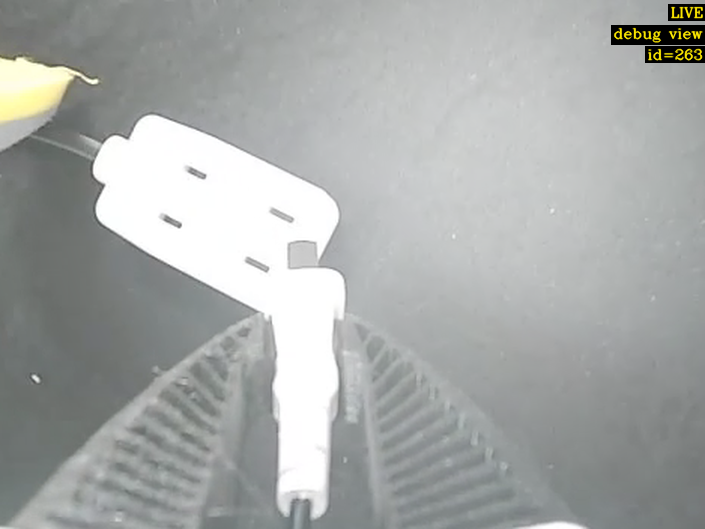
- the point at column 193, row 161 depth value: 0.150 m.
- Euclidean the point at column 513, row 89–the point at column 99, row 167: 0.100 m.
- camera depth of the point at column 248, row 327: 0.123 m.
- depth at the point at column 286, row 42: 0.169 m.
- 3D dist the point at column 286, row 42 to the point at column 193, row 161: 0.042 m.
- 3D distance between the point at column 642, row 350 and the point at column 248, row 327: 0.097 m.
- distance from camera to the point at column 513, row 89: 0.167 m.
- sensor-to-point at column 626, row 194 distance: 0.165 m.
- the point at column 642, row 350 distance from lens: 0.164 m.
